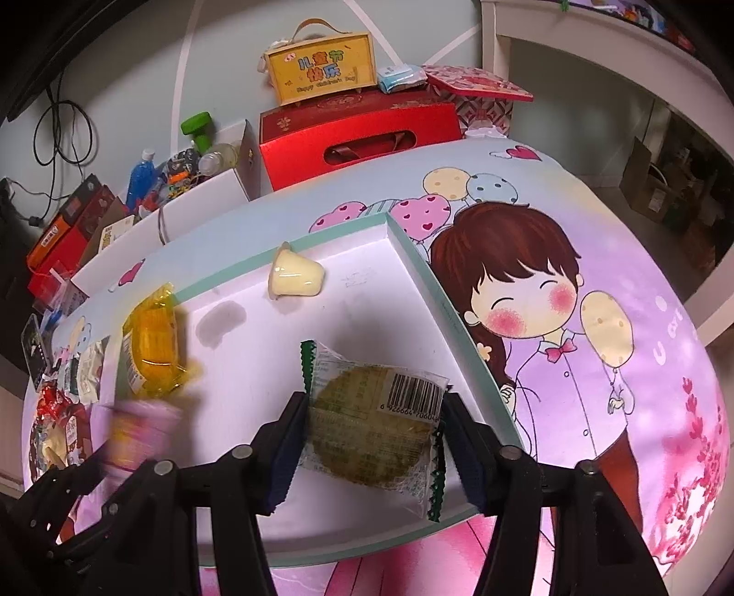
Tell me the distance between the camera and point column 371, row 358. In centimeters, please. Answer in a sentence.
The photo places point column 371, row 358 at a depth of 19.9 centimeters.
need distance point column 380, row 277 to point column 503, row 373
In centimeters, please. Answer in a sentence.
The actual distance between point column 380, row 277 and point column 503, row 373 is close to 12.4 centimeters.
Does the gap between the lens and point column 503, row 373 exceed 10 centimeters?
yes
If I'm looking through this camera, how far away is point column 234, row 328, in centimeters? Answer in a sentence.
The camera is separated from point column 234, row 328 by 22.7 centimeters.
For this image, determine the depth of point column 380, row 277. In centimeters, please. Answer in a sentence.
From the lens, point column 380, row 277 is about 23.4 centimeters away.
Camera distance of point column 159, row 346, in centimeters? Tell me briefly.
Point column 159, row 346 sits 18.7 centimeters from the camera.
